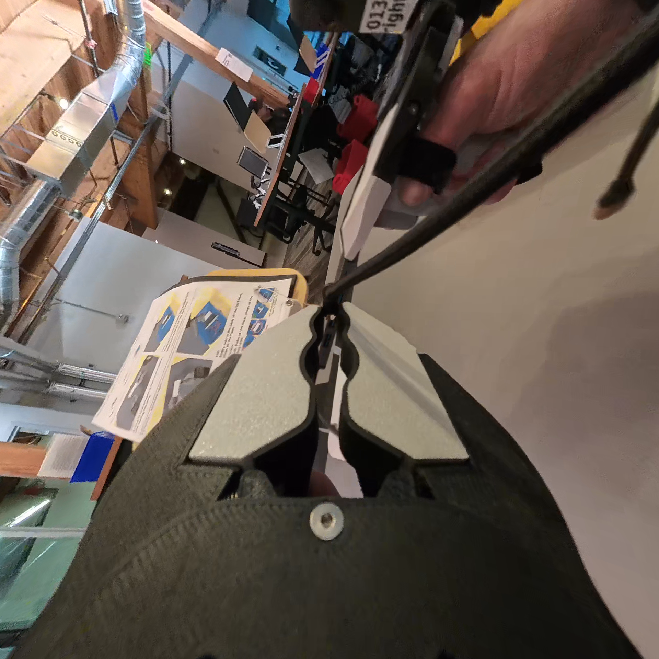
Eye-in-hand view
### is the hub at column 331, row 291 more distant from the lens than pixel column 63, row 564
no

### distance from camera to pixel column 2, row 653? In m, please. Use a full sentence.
Pixel column 2, row 653 appears at a camera distance of 2.73m.

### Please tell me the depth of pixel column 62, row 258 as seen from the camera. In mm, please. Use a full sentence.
From the lens, pixel column 62, row 258 is about 3763mm away.

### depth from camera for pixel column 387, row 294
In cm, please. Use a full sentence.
The distance from the camera to pixel column 387, row 294 is 51cm.

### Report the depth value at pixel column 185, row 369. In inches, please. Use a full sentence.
Seen from the camera, pixel column 185, row 369 lies at a depth of 18in.

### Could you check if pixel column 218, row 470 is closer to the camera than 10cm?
yes

